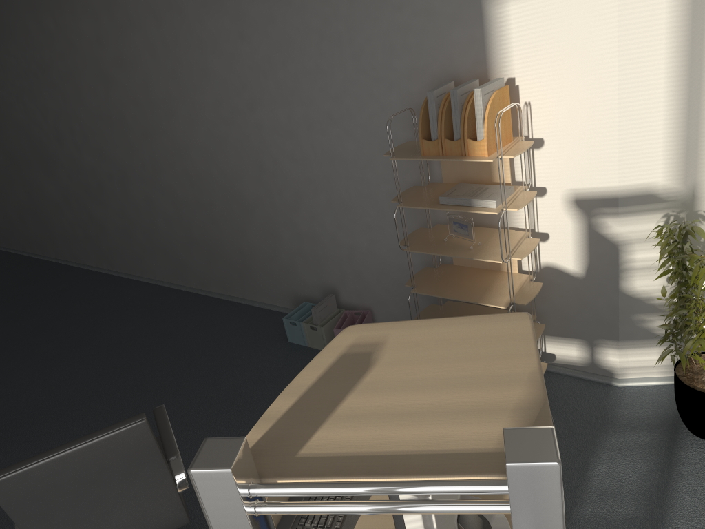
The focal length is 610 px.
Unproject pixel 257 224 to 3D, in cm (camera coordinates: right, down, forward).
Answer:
(-70, -30, 449)

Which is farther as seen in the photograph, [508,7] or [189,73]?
[189,73]

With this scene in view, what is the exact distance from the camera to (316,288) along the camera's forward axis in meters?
4.42

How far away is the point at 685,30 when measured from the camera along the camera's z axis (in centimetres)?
250

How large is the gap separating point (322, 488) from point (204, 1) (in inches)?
143

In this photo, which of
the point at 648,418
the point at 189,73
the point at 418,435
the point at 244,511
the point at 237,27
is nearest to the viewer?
the point at 244,511

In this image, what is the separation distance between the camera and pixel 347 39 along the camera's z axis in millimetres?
3342

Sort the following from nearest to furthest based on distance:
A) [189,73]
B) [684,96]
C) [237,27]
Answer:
[684,96], [237,27], [189,73]

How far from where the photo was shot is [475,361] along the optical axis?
1.19 metres

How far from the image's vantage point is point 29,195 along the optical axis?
6.55m

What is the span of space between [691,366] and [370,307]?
78.1 inches

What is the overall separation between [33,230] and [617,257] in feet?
20.6

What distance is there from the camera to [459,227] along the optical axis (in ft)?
10.2

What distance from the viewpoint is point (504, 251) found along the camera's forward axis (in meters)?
2.97

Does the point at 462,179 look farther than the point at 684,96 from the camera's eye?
Yes

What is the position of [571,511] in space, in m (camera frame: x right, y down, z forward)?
(0.93, 1.05, 2.60)

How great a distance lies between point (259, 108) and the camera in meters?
3.97

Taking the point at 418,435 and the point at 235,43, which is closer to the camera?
the point at 418,435

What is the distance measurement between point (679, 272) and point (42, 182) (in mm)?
5885

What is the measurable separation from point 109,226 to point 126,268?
45 cm

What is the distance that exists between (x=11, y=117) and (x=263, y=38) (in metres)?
3.67

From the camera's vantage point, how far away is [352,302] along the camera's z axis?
4.26 metres

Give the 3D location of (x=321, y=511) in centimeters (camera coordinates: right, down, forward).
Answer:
(-5, 38, 95)
